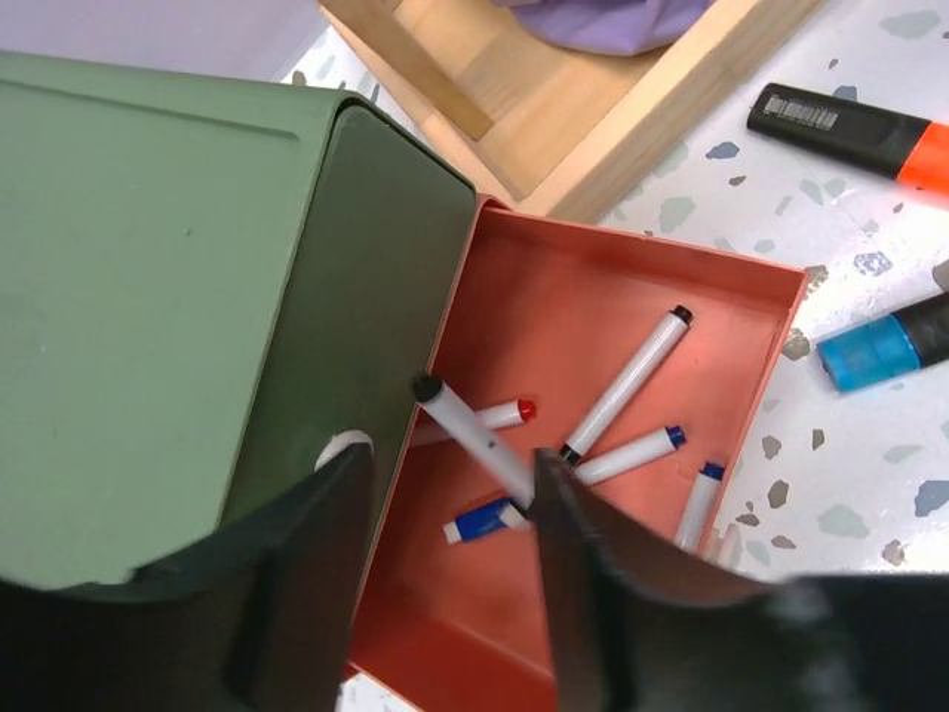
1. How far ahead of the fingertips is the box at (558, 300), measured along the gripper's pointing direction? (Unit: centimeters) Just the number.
10.7
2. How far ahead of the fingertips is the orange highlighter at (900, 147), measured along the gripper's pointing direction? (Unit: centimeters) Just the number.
15.7
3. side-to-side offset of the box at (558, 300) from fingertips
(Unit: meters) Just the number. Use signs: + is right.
0.041
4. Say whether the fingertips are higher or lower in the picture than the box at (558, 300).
Lower
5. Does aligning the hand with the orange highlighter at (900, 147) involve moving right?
Yep
